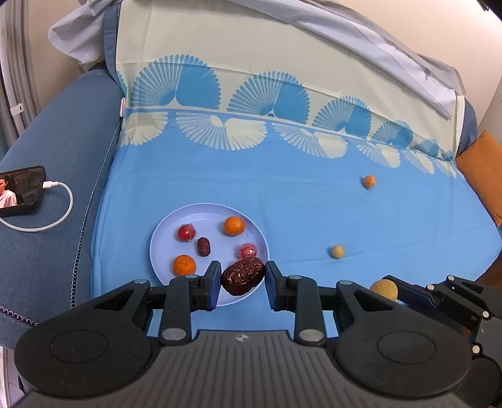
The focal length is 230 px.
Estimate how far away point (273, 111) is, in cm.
69.8
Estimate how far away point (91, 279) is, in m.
0.291
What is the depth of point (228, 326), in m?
0.321
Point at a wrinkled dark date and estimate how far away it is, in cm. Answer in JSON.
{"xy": [242, 275], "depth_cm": 13.7}
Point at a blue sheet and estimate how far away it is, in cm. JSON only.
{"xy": [314, 213], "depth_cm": 51.2}
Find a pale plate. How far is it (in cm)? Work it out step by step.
Pixel: (163, 238)
Edges: (149, 251), (257, 227)
Apparent size = √((257 − 149)² + (251 − 227)²) = 111 px
Physical size ≈ 19.5 cm
Distance from the camera = focal length × physical size ÷ apparent size = 230 × 19.5 ÷ 111 = 40.4 cm
